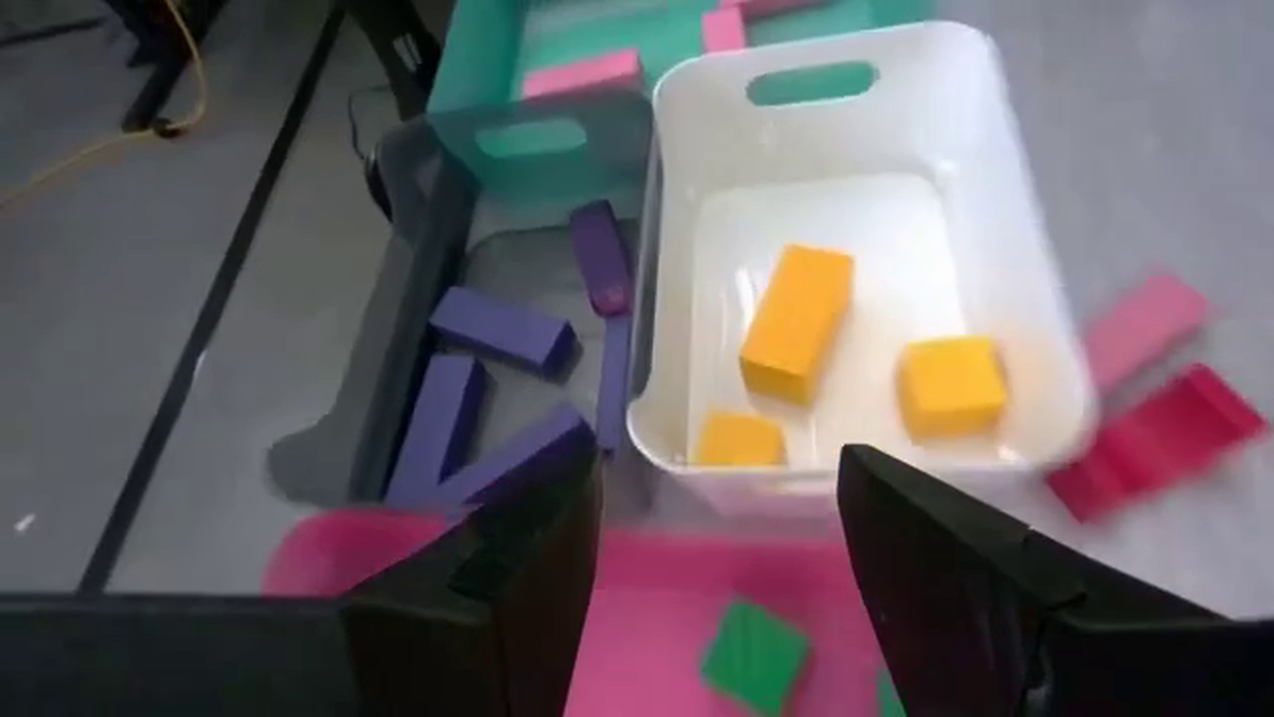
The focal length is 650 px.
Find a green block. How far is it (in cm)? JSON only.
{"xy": [753, 654], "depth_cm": 21.7}
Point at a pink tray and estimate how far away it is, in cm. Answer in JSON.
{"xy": [657, 596], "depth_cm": 26.2}
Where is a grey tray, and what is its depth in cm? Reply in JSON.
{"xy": [430, 220], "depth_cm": 34.9}
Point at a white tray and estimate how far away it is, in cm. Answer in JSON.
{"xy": [874, 100], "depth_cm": 29.7}
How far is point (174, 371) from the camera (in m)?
1.514
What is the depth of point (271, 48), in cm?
210.0
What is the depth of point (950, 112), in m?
0.284
